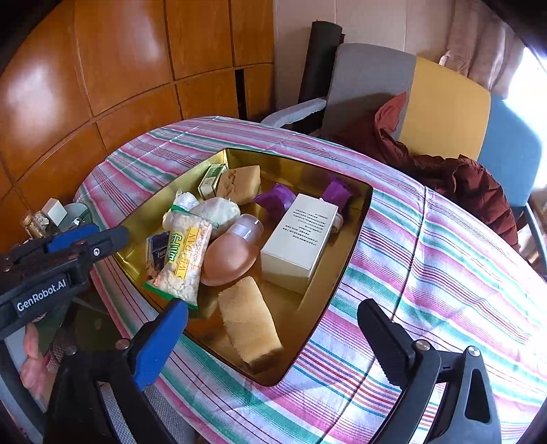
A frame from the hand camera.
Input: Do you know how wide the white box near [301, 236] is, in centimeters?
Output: 5.0cm
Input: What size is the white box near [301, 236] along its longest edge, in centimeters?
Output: 10.5cm
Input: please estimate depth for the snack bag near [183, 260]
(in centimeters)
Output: 19.5cm
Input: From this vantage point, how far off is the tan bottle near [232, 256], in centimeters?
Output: 20.7cm
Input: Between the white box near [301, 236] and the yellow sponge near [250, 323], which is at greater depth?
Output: the white box
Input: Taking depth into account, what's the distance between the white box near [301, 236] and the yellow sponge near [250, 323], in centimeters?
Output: 9.6cm
